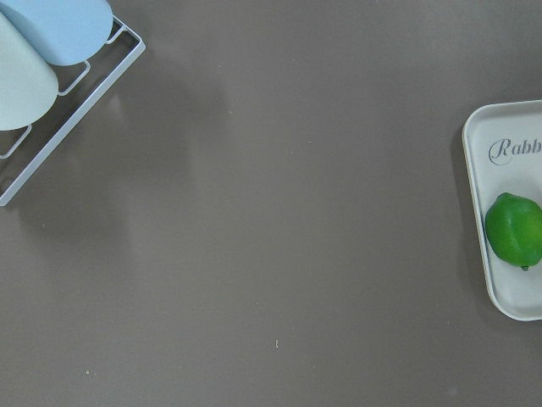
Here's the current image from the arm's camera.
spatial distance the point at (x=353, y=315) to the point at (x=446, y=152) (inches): 7.6
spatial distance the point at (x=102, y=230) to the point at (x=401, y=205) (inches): 12.0
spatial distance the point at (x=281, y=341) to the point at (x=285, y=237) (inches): 4.0
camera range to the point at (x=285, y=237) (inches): 15.7
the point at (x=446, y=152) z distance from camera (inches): 16.2
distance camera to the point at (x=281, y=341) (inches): 15.2
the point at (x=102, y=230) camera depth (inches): 15.7
